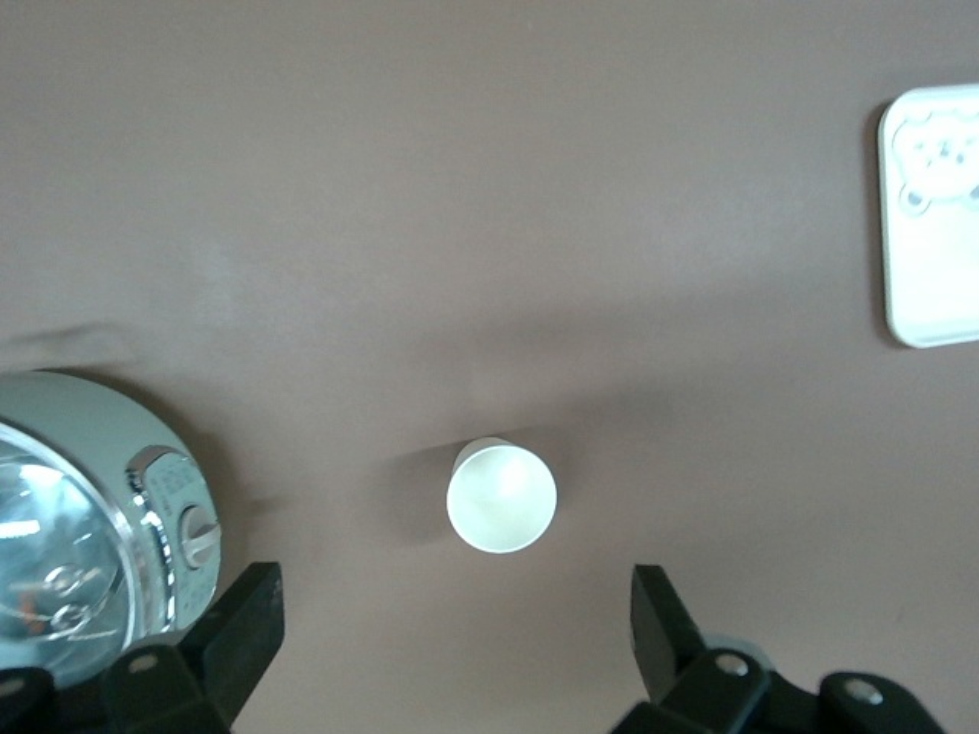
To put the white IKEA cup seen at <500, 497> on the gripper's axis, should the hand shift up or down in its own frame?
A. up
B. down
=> B.
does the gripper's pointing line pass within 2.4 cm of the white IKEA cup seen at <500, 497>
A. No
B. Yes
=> A.
